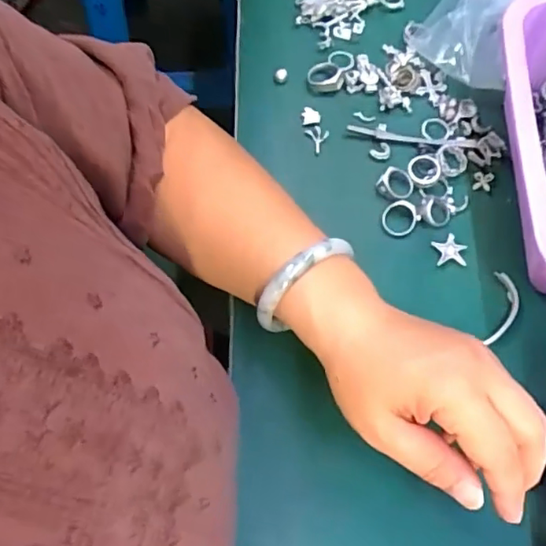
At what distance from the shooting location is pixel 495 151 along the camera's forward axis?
0.423 metres

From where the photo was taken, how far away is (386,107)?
0.437 meters

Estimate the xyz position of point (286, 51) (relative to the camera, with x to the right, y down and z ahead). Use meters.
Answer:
(0.011, -0.174, 0.450)

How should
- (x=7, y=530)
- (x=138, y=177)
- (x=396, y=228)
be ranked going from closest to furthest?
(x=7, y=530) < (x=138, y=177) < (x=396, y=228)

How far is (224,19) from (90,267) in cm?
83.3

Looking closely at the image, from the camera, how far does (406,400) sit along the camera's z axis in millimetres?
264

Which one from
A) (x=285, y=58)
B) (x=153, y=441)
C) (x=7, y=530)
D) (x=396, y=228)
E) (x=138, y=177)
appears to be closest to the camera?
(x=7, y=530)

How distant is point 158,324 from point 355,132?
245 mm

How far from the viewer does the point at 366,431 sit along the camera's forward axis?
0.279 metres

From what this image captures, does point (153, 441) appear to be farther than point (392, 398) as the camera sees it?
No

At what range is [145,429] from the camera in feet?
0.747

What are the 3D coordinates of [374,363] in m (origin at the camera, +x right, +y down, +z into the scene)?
(0.048, 0.043, 0.271)

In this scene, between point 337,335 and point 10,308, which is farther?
point 337,335

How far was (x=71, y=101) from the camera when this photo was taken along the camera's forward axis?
0.269 m

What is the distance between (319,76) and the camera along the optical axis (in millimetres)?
440

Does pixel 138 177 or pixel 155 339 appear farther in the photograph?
pixel 138 177

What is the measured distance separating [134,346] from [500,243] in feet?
0.893

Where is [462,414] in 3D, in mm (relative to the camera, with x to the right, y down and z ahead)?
(83, 62, 251)

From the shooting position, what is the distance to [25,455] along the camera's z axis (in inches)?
7.64

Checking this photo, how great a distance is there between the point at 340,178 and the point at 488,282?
126 millimetres

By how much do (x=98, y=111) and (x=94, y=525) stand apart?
193mm

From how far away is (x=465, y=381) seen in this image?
0.817 ft

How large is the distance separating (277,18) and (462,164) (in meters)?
0.196
